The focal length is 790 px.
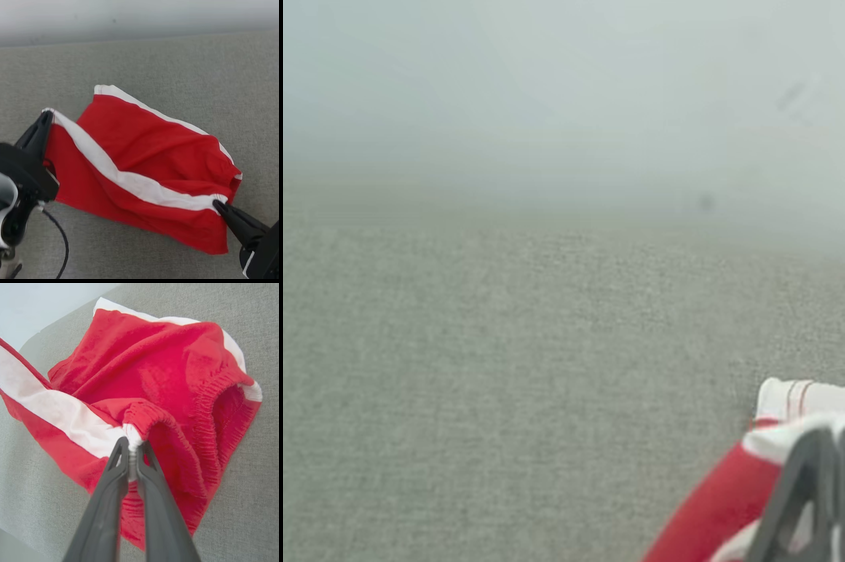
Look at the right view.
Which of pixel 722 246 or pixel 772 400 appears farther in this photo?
pixel 722 246

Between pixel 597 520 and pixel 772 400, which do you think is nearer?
pixel 597 520

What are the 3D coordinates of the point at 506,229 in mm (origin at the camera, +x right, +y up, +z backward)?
(-22, 20, -343)

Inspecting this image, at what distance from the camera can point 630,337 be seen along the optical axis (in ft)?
0.956

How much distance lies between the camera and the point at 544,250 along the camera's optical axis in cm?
33.2

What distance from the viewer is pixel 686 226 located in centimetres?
53.2

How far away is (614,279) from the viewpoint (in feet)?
1.055

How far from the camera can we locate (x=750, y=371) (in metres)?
0.285

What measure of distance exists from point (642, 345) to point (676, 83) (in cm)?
22.6

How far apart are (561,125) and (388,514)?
304 millimetres

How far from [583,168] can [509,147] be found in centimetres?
4.4

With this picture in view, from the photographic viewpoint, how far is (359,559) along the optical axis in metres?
0.219

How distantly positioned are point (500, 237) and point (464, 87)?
0.167 metres

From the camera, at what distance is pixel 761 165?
1.629 ft

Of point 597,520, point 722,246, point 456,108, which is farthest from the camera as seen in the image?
point 456,108

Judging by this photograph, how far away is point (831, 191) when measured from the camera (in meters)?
0.507

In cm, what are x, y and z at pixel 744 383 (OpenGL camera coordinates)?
(6.2, -3.7, -27.9)

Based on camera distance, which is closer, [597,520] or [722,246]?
[597,520]

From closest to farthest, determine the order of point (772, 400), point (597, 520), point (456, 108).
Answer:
1. point (597, 520)
2. point (772, 400)
3. point (456, 108)

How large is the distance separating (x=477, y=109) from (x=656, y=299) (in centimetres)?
21.4

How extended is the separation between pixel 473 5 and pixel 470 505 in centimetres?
29.2

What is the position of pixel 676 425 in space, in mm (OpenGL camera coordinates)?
(35, -48, -260)

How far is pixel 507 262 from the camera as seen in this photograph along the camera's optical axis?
0.320m
